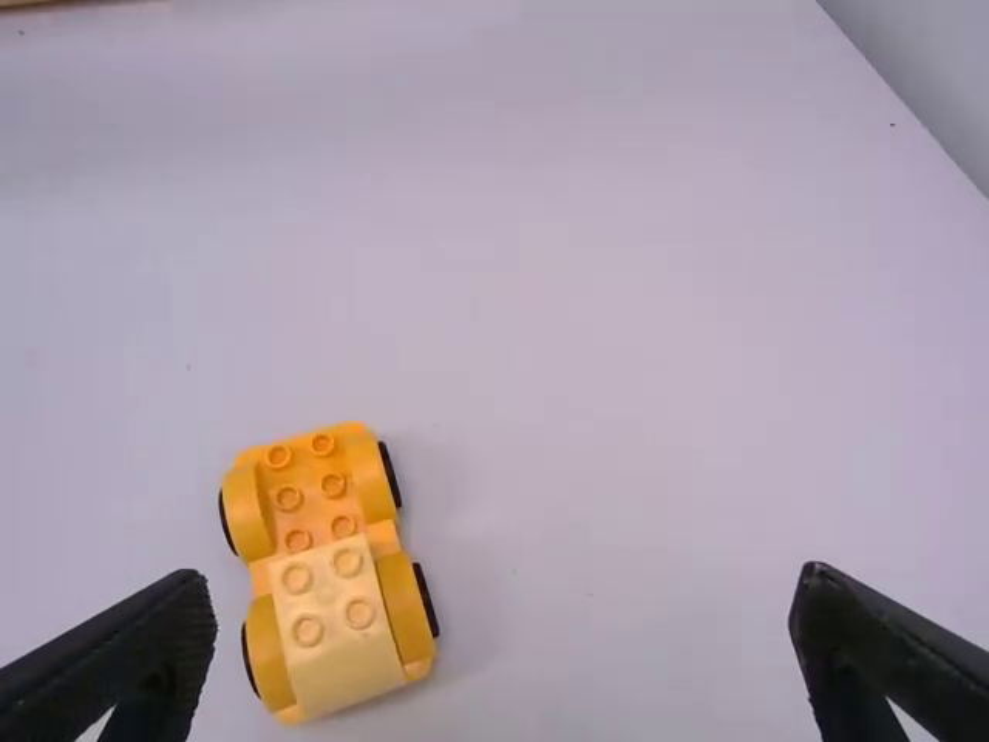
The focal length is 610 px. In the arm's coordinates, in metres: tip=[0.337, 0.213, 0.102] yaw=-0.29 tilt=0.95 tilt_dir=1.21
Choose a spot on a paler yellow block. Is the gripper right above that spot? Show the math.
Paler yellow block: at (336, 599)
Spot straight below the gripper: (463, 656)
Offset right in the image ≈ -0.041 m
Offset up in the image ≈ 0.014 m
Image right, in the arm's axes = (cos(yaw), sin(yaw)) = (cos(-0.29), sin(-0.29)) = (0.958, -0.286)
Image up, in the arm's axes = (-sin(yaw), cos(yaw)) = (0.286, 0.958)
Move = offset right × image right + offset up × image up = -0.041 × (0.958, -0.286) + 0.014 × (0.286, 0.958) = (-0.035, 0.025) m
New position = tip + move = (0.337, 0.213) + (-0.035, 0.025) = (0.302, 0.238) m
Distance to move = √((-0.035)² + 0.025²) = 0.043 m
Lined up (within 0.02 m)? 0.043 ≥ 0.02, so no
